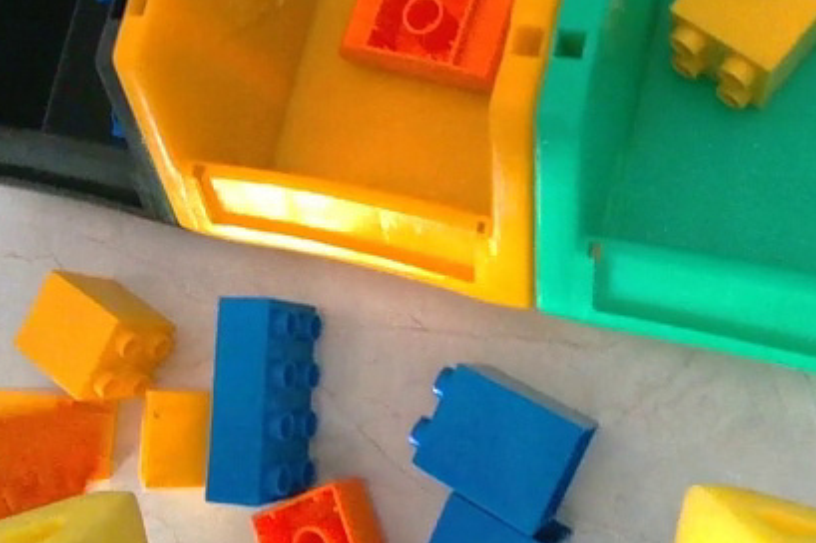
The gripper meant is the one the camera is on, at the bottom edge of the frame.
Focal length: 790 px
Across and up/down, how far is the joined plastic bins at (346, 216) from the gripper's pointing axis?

left 0.016 meters, down 0.023 meters

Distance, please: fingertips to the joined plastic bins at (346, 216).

0.140 meters

